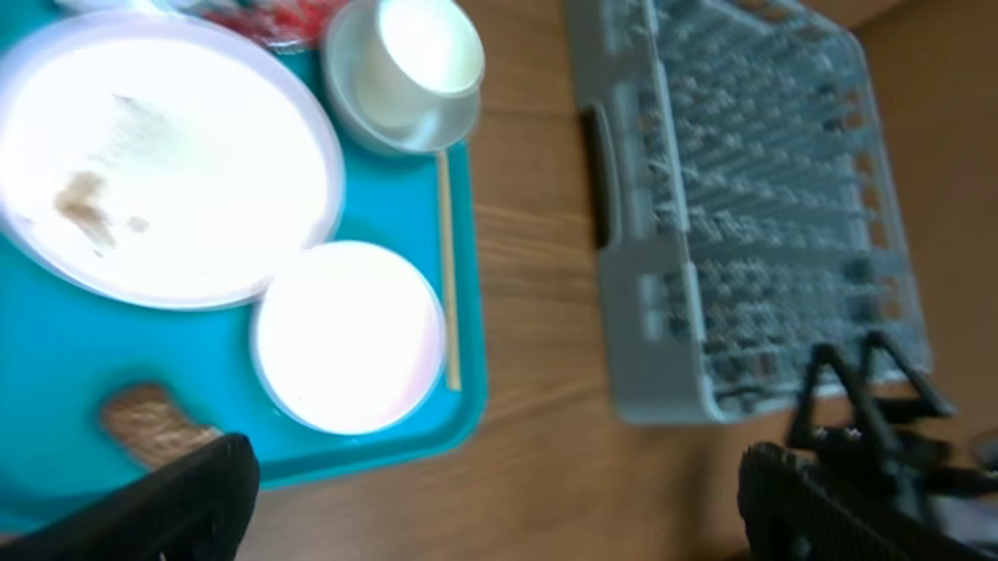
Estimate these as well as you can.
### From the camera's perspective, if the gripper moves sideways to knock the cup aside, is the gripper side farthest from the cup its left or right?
Right

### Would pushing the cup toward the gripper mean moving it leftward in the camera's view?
No

